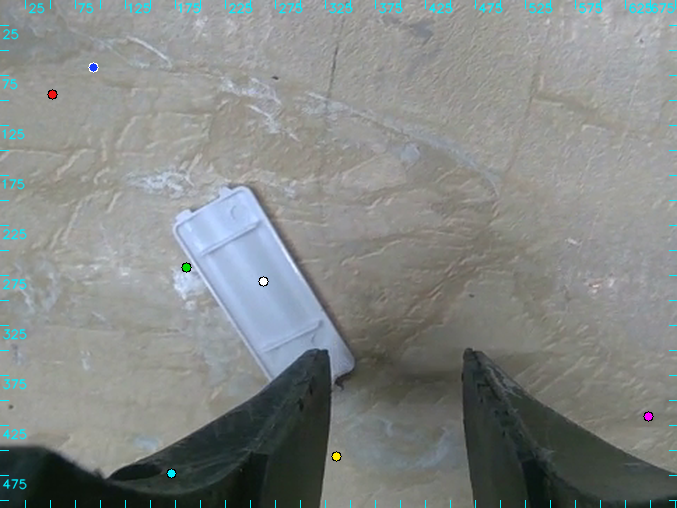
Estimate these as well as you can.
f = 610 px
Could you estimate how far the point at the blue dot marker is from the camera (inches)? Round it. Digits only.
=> 6
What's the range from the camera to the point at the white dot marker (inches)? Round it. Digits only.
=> 6
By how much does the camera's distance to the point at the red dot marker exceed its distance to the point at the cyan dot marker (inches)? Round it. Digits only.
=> 3
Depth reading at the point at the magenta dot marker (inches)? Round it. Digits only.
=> 6
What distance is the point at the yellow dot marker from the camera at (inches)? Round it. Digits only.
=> 7
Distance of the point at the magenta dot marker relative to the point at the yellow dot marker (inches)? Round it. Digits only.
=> 3
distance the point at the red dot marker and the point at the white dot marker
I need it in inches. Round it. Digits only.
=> 3
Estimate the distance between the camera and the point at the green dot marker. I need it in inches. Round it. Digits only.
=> 6
